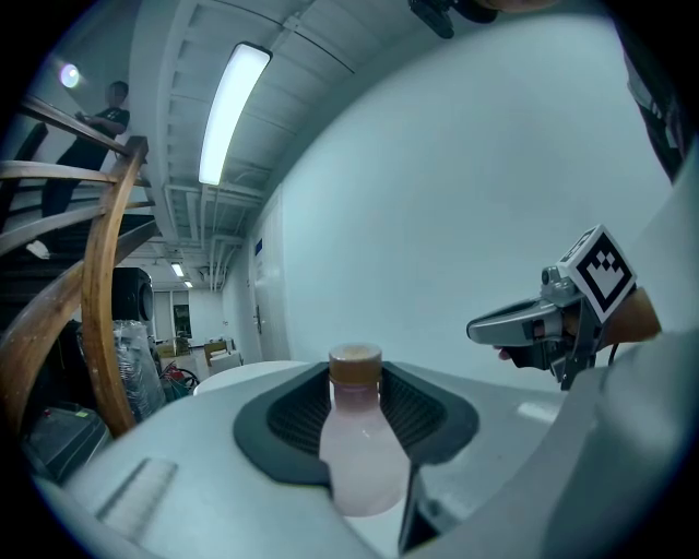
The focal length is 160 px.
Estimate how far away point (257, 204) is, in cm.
159.8
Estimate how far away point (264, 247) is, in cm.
144.9
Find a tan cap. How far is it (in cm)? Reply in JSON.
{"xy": [355, 364], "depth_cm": 8.3}
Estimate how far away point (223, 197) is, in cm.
132.2
